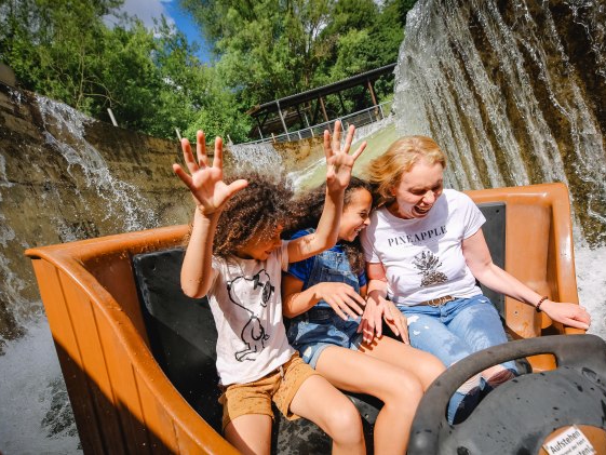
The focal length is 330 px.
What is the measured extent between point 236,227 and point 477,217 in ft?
3.78

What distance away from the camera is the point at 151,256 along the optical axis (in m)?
1.29

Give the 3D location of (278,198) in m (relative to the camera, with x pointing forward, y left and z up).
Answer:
(1.34, 0.10, 0.12)

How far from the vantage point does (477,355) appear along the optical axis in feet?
2.75

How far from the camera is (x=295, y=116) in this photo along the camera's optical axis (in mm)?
26433

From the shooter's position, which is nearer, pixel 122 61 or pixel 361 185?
pixel 361 185

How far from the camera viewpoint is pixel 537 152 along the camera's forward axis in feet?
9.75

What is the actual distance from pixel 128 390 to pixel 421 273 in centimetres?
126

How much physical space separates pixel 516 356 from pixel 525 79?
2908 mm

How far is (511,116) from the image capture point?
3130mm

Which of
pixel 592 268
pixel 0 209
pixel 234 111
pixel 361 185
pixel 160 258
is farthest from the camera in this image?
pixel 234 111

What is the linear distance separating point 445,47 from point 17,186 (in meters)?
5.70

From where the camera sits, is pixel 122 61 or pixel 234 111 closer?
pixel 122 61

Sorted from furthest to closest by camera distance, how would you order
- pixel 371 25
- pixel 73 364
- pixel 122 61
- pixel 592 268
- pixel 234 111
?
pixel 371 25 > pixel 234 111 > pixel 122 61 > pixel 592 268 > pixel 73 364

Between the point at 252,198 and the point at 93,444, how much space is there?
38.0 inches

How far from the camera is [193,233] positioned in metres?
1.02

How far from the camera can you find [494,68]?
3173 millimetres

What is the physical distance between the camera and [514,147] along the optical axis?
3199 millimetres

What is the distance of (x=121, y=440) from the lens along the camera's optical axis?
1.01 metres

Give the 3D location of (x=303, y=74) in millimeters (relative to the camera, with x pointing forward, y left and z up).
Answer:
(26034, 0, 11991)

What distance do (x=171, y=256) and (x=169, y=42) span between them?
86.8 ft

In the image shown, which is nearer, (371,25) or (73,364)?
(73,364)

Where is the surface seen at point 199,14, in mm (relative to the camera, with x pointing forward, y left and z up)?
(28870, 9023, 18513)
